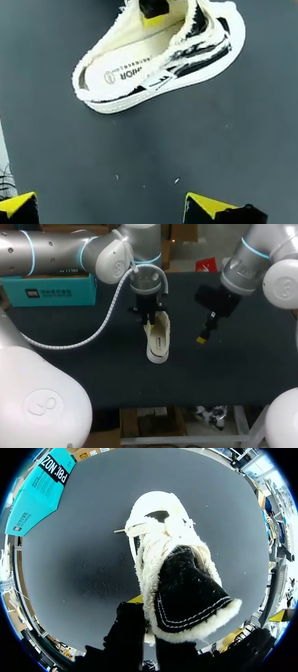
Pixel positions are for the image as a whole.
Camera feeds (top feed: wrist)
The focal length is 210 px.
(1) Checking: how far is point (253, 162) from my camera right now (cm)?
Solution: 26.0 cm
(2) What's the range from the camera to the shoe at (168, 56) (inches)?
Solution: 8.5 in
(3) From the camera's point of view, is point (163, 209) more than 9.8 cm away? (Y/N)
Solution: Y
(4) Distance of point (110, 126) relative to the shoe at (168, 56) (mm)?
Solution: 121 mm
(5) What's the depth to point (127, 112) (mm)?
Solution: 280 mm
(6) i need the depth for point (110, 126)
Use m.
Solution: 0.273 m
